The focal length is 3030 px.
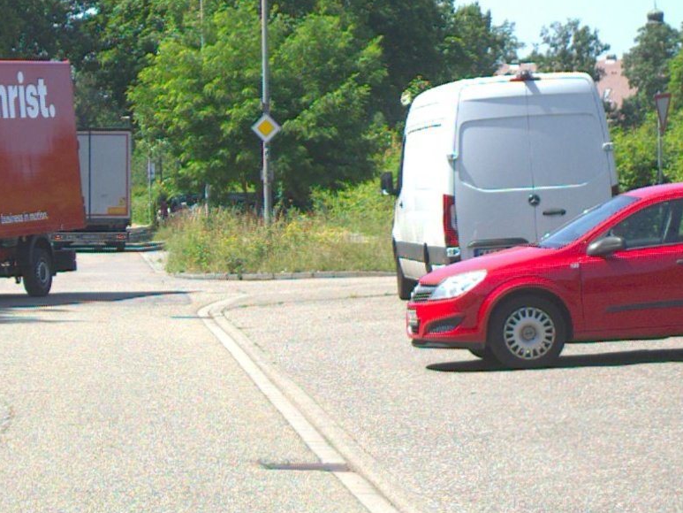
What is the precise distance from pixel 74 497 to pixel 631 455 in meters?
3.58

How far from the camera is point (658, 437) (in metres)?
18.6

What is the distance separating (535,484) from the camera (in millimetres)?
16042

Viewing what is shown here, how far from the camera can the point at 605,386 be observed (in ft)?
73.6

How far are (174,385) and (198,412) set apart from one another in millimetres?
2851

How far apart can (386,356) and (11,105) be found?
53.7ft

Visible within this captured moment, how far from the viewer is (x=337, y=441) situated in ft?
63.9

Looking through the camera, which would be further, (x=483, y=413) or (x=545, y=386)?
(x=545, y=386)

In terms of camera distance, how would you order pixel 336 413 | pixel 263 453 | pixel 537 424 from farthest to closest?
pixel 336 413 → pixel 537 424 → pixel 263 453

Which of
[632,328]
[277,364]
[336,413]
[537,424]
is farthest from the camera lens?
[277,364]

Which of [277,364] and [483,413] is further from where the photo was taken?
[277,364]

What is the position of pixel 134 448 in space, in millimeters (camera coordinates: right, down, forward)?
(-1260, 1163, 18433)

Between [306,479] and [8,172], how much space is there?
1021 inches

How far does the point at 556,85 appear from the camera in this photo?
32866mm

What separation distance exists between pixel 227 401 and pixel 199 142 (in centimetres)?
5561

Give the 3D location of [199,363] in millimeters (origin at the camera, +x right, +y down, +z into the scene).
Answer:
(-1265, 950, 26989)

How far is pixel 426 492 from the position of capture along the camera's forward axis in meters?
15.8

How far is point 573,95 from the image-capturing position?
3288 cm

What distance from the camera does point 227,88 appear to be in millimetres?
75659

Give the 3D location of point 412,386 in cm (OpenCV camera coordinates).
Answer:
(54, 99, 2340)

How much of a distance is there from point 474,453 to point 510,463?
662 mm

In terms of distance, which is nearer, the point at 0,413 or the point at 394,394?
the point at 0,413

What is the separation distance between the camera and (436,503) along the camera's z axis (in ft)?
50.0
